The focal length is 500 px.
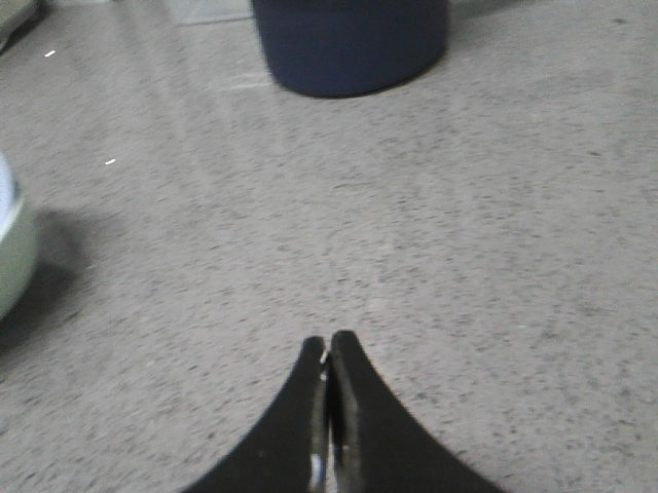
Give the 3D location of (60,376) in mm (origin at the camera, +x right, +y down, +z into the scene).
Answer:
(-130, 69, 250)

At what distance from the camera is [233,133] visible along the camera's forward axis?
1.301 ft

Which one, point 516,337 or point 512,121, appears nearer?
point 516,337

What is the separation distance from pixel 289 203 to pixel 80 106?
0.287 m

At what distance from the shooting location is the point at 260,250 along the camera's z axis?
0.950ft

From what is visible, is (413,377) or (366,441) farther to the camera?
(413,377)

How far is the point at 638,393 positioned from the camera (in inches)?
7.54

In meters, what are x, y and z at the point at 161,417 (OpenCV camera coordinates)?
(-0.071, 0.079, 0.221)

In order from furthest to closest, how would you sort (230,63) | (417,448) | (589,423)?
1. (230,63)
2. (589,423)
3. (417,448)

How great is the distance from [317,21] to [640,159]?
226 mm

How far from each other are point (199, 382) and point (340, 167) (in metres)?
0.167

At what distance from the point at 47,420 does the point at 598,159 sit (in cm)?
31.8

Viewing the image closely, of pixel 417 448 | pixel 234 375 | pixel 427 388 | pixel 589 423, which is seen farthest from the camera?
pixel 234 375

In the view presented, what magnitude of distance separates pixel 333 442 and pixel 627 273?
7.77 inches

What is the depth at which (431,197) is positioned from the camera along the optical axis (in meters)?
0.297

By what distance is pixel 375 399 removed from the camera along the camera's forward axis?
84 millimetres

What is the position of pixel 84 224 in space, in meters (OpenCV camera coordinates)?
(-0.160, -0.007, 0.340)

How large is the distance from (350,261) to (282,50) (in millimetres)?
204

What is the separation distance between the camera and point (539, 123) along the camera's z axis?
331 millimetres

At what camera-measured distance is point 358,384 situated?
0.088 metres

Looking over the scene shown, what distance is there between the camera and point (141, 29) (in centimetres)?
62.9

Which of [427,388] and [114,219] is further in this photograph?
[114,219]

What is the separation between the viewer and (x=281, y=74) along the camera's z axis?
1.364ft
